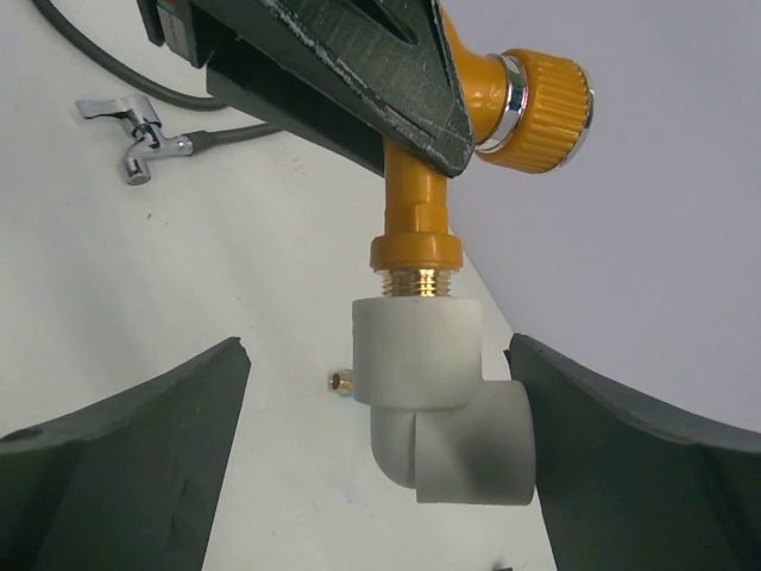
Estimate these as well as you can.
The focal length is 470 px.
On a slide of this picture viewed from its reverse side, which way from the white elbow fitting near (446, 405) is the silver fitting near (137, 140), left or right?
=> Right.
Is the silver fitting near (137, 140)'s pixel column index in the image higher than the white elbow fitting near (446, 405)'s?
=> No.
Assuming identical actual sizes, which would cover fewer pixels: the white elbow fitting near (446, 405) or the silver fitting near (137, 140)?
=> The silver fitting.
